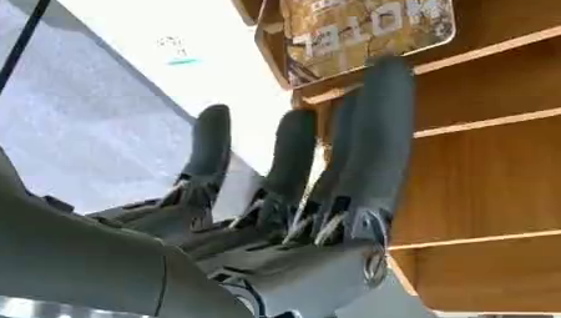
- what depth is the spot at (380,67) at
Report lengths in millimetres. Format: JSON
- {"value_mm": 144}
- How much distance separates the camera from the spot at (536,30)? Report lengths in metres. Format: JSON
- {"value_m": 0.138}
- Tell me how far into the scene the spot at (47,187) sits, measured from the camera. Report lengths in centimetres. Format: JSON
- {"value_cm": 282.3}
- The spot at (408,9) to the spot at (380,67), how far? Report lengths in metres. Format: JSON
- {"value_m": 0.017}
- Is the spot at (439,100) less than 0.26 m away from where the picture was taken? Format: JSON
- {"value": true}
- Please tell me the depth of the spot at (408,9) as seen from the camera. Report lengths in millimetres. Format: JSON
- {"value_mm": 142}
